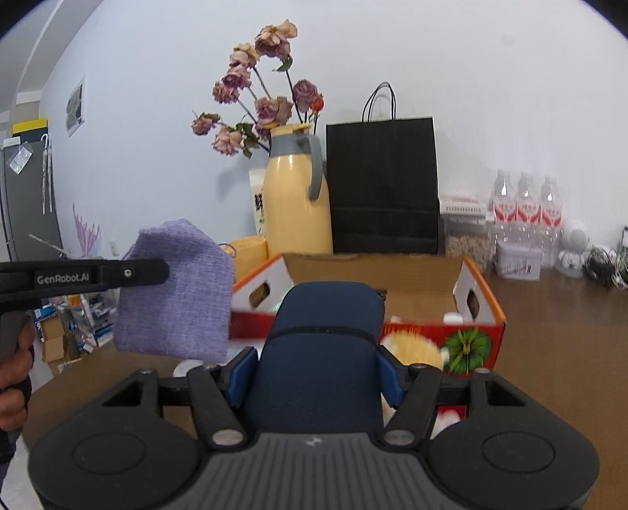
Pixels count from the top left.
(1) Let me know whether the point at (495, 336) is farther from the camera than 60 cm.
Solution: no
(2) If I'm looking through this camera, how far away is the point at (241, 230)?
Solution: roughly 94.1 cm
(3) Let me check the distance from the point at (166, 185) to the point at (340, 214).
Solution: roughly 78.7 cm
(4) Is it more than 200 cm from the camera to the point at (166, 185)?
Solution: no
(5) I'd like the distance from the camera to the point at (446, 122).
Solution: roughly 57.1 cm
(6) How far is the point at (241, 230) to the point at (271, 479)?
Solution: roughly 95.2 cm
